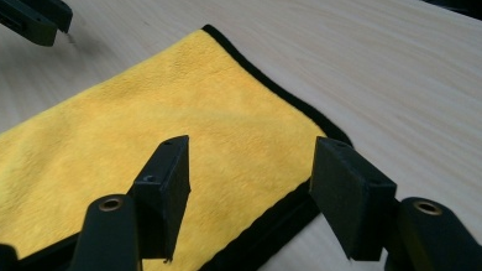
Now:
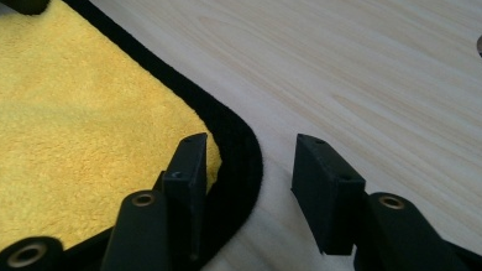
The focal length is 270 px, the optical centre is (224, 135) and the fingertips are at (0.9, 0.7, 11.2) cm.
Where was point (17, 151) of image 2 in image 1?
[206, 136]
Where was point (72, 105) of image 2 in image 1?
[231, 112]
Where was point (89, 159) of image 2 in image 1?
[251, 143]
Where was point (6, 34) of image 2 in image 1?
[173, 58]
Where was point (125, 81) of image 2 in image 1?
[261, 99]
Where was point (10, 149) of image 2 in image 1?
[201, 134]
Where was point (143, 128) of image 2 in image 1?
[281, 127]
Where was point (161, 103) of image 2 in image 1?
[289, 114]
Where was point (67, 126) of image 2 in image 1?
[234, 124]
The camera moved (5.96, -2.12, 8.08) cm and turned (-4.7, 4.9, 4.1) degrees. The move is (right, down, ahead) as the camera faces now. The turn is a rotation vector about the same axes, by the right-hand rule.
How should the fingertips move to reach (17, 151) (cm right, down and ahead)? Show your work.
In image 1: (206, 136)
Lens distortion: small
Without the rotation = (206, 136) rotated by (4.7, -4.9, -4.1) degrees = (182, 116)
Shift in x = 182 − 17 = 165 px
Pixels from centre = 182 − 224 = -42 px
Depth = (focal length × move right − pixels from centre × move ahead) / shift = (270 × 5.96 − (-42) × 8.08) / 165 = (1609.2 − (-339.36)) / 165 = 1948.56 / 165 = 11.8 cm
Right of the camera = (x − centre x) × depth / focal length = (17 − 224) × 11.8 / 270 = -9.0 cm
Down from the camera = (y − centre y) × depth / focal length = (151 − 135) × 11.8 / 270 = 0.7 cm
From the fingertips = (right, down, depth) − fingertips = (-9.0, 0.7, 11.8) − (0.9, 0.7, 11.2) = (-9.9, 0.0, 0.6) cm
Between the fingers? no
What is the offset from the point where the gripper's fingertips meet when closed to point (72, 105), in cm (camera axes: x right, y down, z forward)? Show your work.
In image 1: (231, 112)
Lens distortion: small
Without the rotation = (231, 112) rotated by (4.7, -4.9, -4.1) degrees = (205, 90)
Shift in x = 205 − 72 = 133 px
Pixels from centre = 205 − 224 = -19 px
Depth = (focal length × move right − pixels from centre × move ahead) / shift = (270 × 5.96 − (-19) × 8.08) / 133 = (1609.2 − (-153.52)) / 133 = 1762.72 / 133 = 13.3 cm
Right of the camera = (x − centre x) × depth / focal length = (72 − 224) × 13.3 / 270 = -7.5 cm
Down from the camera = (y − centre y) × depth / focal length = (105 − 135) × 13.3 / 270 = -1.5 cm
From the fingertips = (right, down, depth) − fingertips = (-7.5, -1.5, 13.3) − (0.9, 0.7, 11.2) = (-8.4, -2.2, 2.1) cm
Between the fingers? no
